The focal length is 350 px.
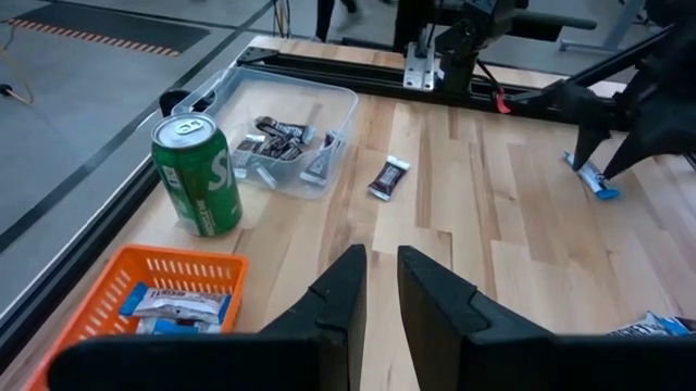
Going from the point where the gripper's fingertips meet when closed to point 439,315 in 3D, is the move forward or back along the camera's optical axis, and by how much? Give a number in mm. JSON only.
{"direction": "back", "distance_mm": 40}

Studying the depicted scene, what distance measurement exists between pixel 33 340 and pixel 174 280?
4.68 inches

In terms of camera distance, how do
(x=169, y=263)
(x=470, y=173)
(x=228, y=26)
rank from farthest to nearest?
1. (x=228, y=26)
2. (x=470, y=173)
3. (x=169, y=263)

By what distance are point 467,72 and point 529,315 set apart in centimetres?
38.9

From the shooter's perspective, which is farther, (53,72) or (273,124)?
(53,72)

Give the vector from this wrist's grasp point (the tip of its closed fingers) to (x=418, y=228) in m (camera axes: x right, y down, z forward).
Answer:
(0.067, 0.015, 0.296)

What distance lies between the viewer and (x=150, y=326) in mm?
285

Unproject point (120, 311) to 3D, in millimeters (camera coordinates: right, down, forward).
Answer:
(-192, 94, 290)

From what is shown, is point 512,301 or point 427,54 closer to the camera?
point 512,301

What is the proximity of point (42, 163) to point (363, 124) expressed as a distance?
5.923ft

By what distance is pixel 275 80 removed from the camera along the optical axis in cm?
60.9

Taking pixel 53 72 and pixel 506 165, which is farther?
pixel 53 72

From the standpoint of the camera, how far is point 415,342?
3.40 inches

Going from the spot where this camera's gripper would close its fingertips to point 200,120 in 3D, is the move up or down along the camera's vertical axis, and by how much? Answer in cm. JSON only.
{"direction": "up", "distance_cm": 9.1}

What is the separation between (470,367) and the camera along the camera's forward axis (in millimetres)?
58

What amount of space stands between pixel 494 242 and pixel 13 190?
1946 mm

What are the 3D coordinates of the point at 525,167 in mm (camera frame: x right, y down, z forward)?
(246, -44, 494)

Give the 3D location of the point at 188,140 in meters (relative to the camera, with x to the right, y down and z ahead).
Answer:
(-0.139, -0.050, 0.299)

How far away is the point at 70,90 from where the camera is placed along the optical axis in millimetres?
2045

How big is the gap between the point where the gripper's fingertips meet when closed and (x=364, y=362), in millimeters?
225

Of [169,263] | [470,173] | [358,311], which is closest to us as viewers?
[358,311]

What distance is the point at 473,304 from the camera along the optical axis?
0.223ft

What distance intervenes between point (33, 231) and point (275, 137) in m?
1.463

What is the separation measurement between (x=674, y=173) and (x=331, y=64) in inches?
22.14

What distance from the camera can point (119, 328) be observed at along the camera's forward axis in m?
0.288

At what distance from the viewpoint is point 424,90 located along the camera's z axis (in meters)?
0.588

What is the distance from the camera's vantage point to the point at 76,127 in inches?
71.24
